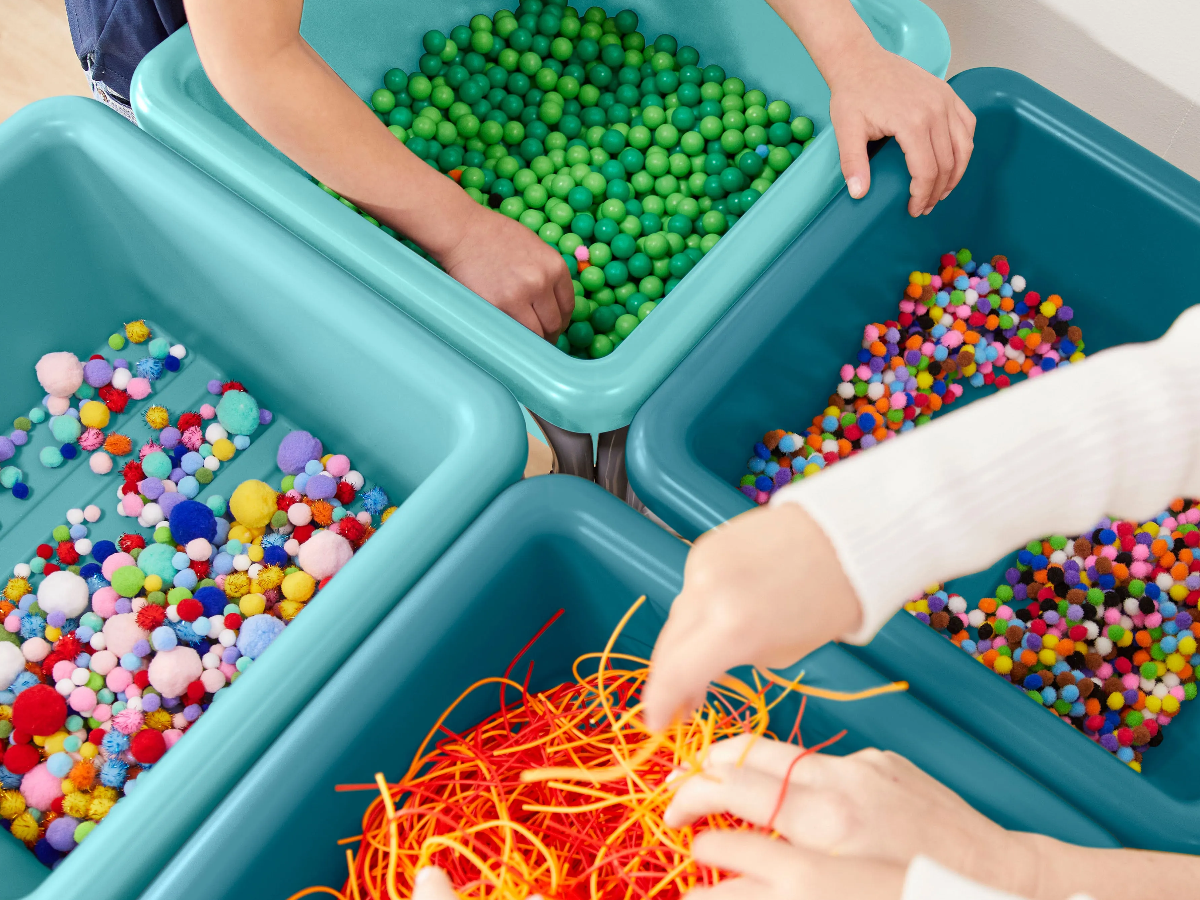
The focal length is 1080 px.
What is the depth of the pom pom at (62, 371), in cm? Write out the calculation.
Endpoints: (36, 374), (83, 374)
True size ~ 4.0 cm
Size in pixels = 83 - 36 = 47 px
Distance from the camera = focal length * true size / size in pixels = 1080 * 4.0 / 47 = 91.9 cm
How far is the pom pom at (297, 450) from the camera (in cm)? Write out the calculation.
Endpoints: (277, 453), (323, 453)
True size ~ 3.9 cm
Size in pixels = 323 - 277 = 46 px
Distance from the camera = focal length * true size / size in pixels = 1080 * 3.9 / 46 = 91.6 cm
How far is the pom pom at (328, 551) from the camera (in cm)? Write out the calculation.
Endpoints: (341, 535), (305, 571)
True size ~ 4.1 cm
Size in pixels = sqrt((341 - 305)**2 + (571 - 535)**2) = 51 px
Distance from the camera = focal length * true size / size in pixels = 1080 * 4.1 / 51 = 86.8 cm
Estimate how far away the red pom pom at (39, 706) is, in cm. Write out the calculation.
Endpoints: (12, 710), (67, 710)
True size ~ 4.1 cm
Size in pixels = 67 - 12 = 55 px
Distance from the camera = focal length * true size / size in pixels = 1080 * 4.1 / 55 = 80.5 cm
